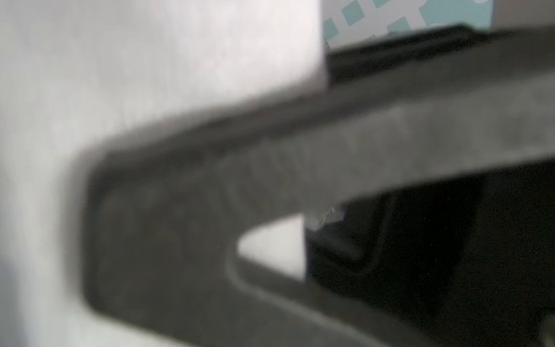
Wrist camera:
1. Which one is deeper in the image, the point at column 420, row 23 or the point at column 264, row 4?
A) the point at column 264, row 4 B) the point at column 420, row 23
B
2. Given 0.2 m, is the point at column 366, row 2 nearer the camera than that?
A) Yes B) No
B
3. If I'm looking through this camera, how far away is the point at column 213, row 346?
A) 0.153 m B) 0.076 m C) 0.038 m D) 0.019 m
C
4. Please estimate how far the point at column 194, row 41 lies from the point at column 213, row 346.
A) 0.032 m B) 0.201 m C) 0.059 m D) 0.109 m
A
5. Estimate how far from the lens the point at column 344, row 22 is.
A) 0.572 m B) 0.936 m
A
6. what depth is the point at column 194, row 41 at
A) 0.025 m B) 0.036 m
B
